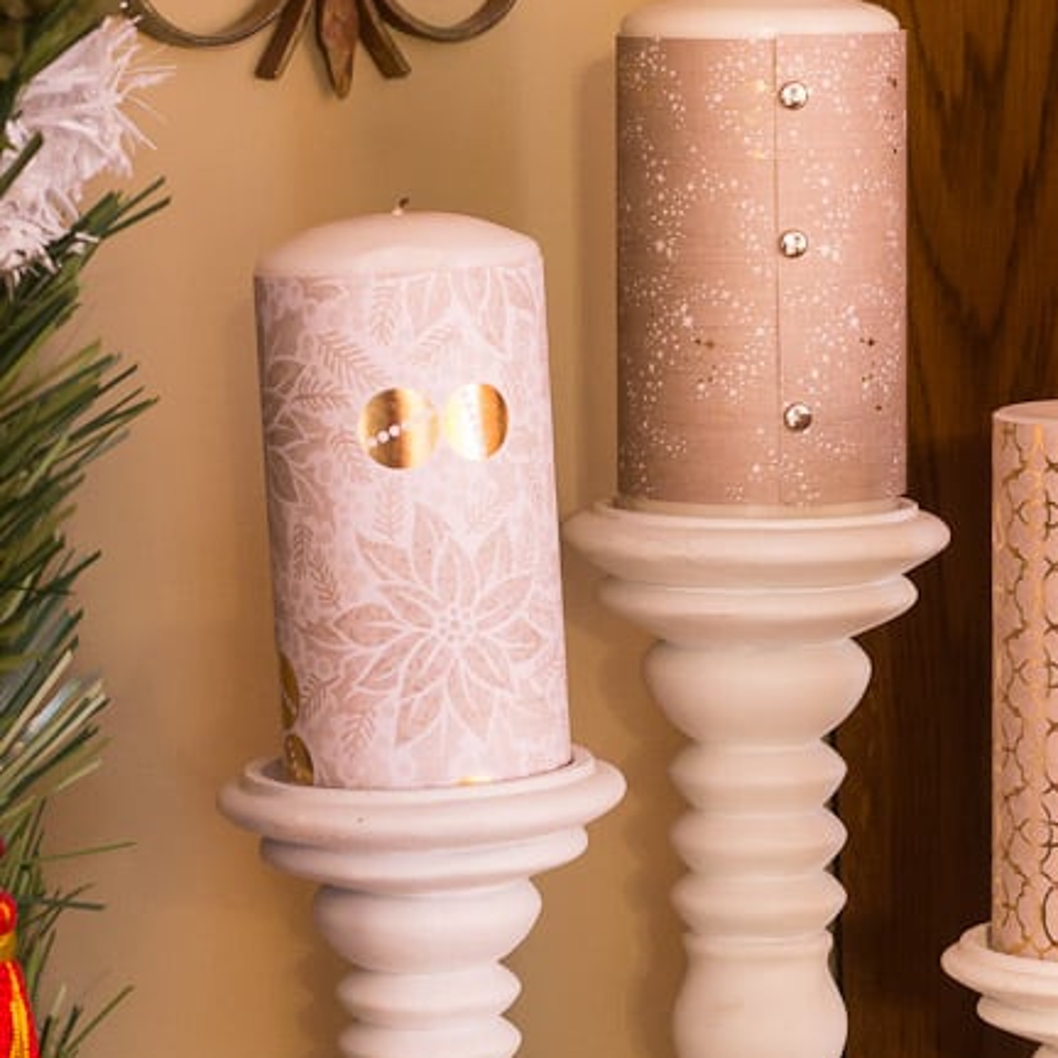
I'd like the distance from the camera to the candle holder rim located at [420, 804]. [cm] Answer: about 126 cm
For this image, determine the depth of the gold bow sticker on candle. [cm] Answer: about 125 cm
